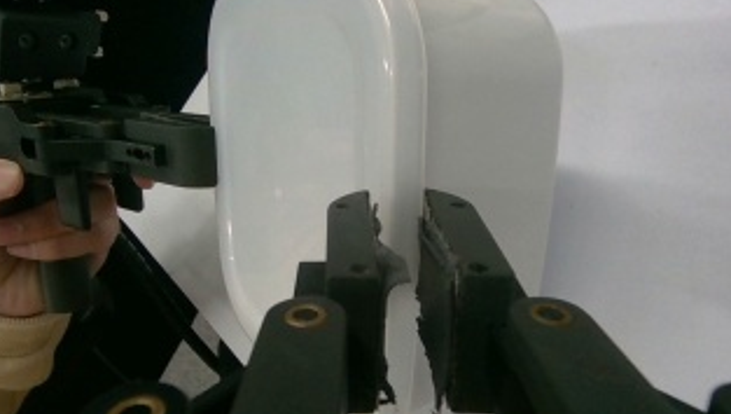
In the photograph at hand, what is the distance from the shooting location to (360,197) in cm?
10.5

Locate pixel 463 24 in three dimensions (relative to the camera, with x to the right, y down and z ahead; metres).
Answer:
(0.023, -0.042, 0.118)

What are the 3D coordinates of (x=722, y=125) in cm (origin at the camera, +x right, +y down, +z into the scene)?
(11.0, -2.5, 15.7)

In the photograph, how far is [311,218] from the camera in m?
0.156

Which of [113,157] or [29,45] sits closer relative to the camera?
[113,157]

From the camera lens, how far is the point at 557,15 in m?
0.227

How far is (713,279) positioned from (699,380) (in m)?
0.028

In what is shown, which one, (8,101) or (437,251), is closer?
(437,251)

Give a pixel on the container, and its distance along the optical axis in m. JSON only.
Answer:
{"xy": [328, 101], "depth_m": 0.132}

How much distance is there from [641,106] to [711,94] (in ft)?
0.068

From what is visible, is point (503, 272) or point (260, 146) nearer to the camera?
point (503, 272)

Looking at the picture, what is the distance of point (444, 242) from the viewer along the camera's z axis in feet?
0.283

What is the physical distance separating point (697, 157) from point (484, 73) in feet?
0.276

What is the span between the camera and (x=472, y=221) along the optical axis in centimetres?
9.2

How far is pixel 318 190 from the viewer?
15.0 cm

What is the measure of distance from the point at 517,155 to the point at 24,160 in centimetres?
18.0

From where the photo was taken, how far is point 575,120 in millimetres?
194

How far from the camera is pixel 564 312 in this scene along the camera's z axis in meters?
0.072
